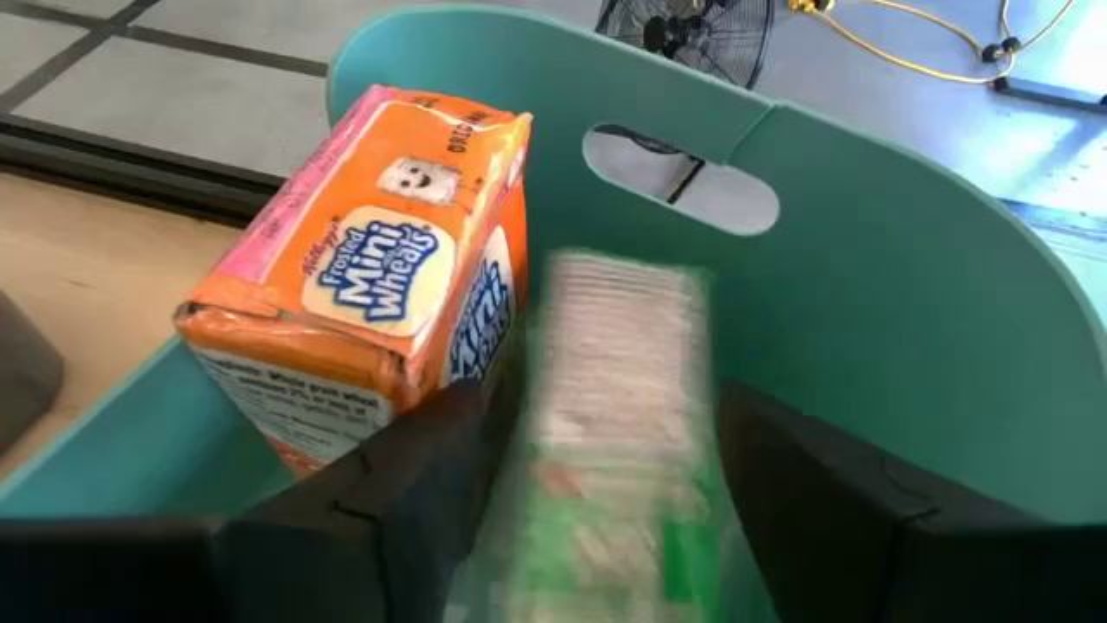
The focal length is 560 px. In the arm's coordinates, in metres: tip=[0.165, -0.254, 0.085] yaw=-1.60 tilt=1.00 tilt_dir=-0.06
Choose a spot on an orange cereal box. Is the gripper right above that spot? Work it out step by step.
Orange cereal box: at (372, 329)
Where the gripper would land: (596, 434)
Gap right in the image: about -0.039 m
Gap up in the image: about 0.000 m
Image right, in the arm's axes = (cos(yaw), sin(yaw)) = (cos(-1.60), sin(-1.60)) = (-0.029, -1.000)
Image up, in the arm's axes = (-sin(yaw), cos(yaw)) = (1.000, -0.029)
Move = gap right * image right + gap up * image up = -0.039 * (-0.029, -1.000) + 0.000 * (1.000, -0.029) = (0.001, 0.039) m
Target = tip + move = (0.165, -0.254) + (0.001, 0.039) = (0.166, -0.215) m
Distance to move = sqrt(0.001^2 + 0.039^2) = 0.039 m
Lined up (within 0.02 m)? 0.039 >= 0.02, so no
